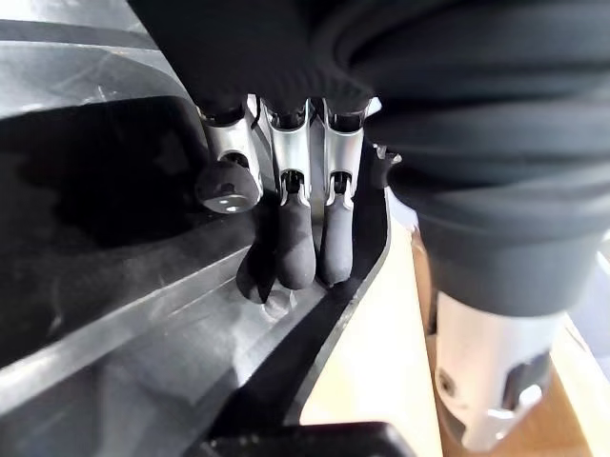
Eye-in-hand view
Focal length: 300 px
Please tell me the depth of the surface at column 497, row 317 as seen from the camera. Give it in centimetres. Use a full sentence.
Answer: The surface at column 497, row 317 sits 6.3 centimetres from the camera.
Who's farther from the camera here, the surface at column 213, row 340 or the surface at column 456, row 345? Use a full sentence.
Answer: Of the surface at column 213, row 340 and the surface at column 456, row 345, the camera is farther from the surface at column 213, row 340.
How far into the scene is the surface at column 258, row 62, counting from the camera in centimetres? Use a full sentence.
Answer: Looking through the camera, the surface at column 258, row 62 is about 6.6 centimetres away.
Tell me how far into the scene the surface at column 8, row 295 sits, measured from the camera. Give it in centimetres. Use a full sentence.
Answer: The surface at column 8, row 295 has a depth from the camera of 6.7 centimetres.
Distance of the surface at column 117, row 331 from the lens in centimetres? Use a full sentence.
Answer: The picture puts the surface at column 117, row 331 at a depth of 8.0 centimetres.
